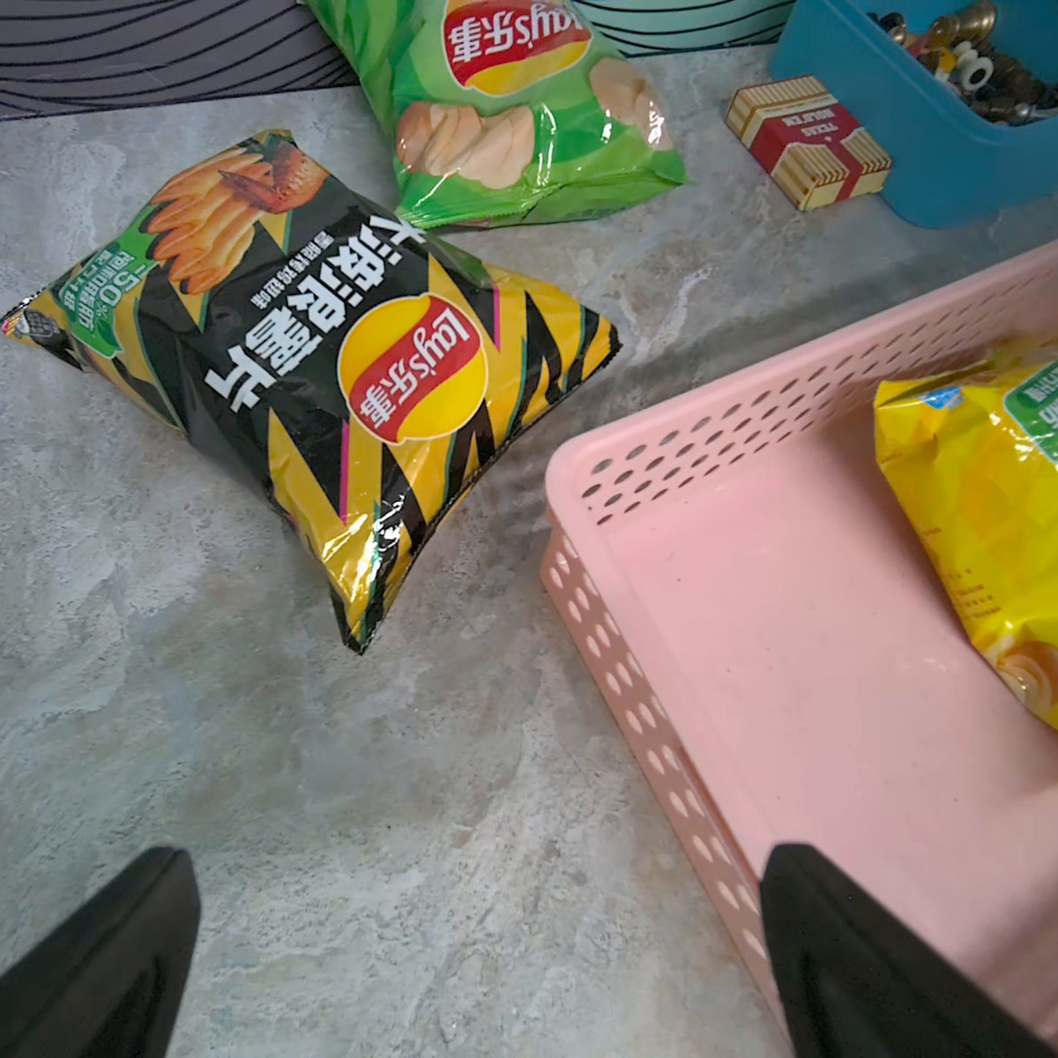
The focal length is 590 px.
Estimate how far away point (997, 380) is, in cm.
23.4
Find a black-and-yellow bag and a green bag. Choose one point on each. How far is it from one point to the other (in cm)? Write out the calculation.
Black-and-yellow bag: pixel (303, 332), depth ~ 22.5 cm
Green bag: pixel (520, 119), depth ~ 29.2 cm
Difference in the image plane ~ 14.9 cm
Depth difference = 29.2 - 22.5 = 6.7 cm
Total distance = sqrt(difference in the image plane**2 + depth difference**2) = sqrt(14.9**2 + 6.7**2) = 16.3 cm
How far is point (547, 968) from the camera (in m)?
0.206
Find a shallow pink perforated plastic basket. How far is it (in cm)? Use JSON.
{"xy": [815, 714], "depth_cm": 24.8}
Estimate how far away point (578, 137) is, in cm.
30.1
